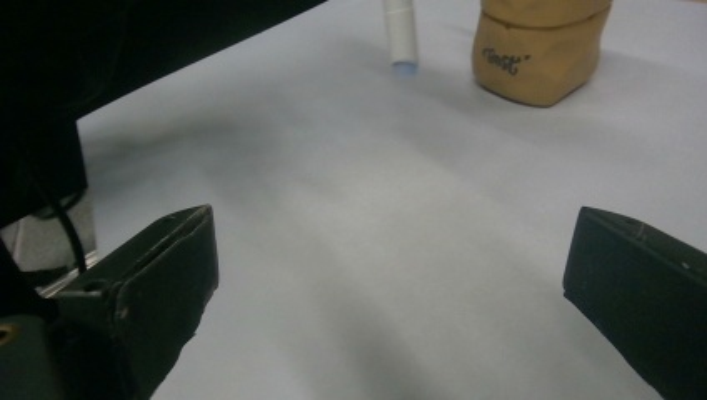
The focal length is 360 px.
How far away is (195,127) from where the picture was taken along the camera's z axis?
1.159 feet

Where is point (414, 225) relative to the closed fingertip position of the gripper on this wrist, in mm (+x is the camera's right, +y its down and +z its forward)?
(27, 9, 99)

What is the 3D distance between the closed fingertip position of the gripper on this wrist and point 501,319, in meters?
0.092

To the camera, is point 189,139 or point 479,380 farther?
point 189,139

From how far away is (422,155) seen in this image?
251 mm

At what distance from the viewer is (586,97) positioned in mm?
254

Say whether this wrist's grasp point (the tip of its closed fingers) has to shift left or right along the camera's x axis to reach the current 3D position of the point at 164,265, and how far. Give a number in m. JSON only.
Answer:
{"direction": "left", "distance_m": 0.044}

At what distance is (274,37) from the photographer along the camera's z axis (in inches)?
18.51

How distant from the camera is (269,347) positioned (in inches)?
7.10

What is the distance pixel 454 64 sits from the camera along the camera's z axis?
32.4 centimetres

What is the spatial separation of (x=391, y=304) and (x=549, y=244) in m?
0.086

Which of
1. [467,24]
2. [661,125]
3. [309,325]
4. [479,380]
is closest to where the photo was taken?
[479,380]

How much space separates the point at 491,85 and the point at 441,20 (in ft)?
0.527

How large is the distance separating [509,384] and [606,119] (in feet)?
0.608

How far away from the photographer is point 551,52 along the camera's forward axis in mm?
226

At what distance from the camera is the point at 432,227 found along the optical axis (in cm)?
20.7

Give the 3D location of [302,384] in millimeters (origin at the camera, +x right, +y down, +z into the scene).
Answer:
(-23, 84, 164)

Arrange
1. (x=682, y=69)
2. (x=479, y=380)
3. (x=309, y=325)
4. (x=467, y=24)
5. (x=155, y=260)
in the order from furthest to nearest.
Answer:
(x=467, y=24), (x=682, y=69), (x=309, y=325), (x=479, y=380), (x=155, y=260)

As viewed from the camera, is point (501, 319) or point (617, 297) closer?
point (617, 297)

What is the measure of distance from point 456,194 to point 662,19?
25.4 centimetres

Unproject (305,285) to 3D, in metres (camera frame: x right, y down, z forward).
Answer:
(-0.026, 0.048, 0.200)

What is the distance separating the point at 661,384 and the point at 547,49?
0.701 feet

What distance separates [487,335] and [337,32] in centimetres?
38.6

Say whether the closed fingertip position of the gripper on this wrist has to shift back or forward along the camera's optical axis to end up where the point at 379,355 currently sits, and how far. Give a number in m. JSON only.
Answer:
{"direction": "forward", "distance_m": 0.053}

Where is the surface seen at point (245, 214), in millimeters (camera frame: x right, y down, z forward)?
(-74, 10, 251)

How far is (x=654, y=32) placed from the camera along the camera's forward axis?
0.288 metres

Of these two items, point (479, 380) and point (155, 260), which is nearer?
point (155, 260)
